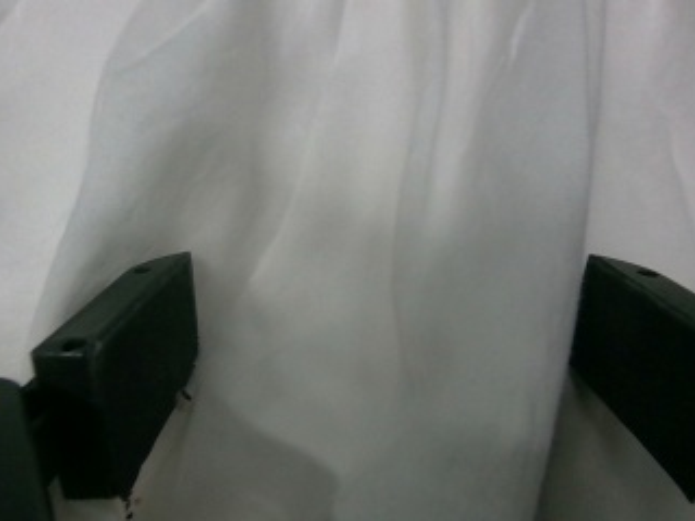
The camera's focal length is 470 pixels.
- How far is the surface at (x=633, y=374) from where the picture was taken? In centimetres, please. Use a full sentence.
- The camera is separated from the surface at (x=633, y=374) by 8.1 cm.
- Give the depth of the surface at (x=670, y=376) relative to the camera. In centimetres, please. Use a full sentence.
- In camera coordinates, the surface at (x=670, y=376) has a depth of 7.3 cm.
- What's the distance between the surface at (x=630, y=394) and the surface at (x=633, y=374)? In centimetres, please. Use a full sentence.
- The direct distance between the surface at (x=630, y=394) and the surface at (x=633, y=374) works out to 0.4 cm.
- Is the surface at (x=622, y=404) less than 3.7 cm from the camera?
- No
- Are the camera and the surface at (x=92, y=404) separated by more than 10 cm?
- No
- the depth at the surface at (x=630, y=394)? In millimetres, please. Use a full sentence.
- The surface at (x=630, y=394) appears at a camera distance of 82 mm.
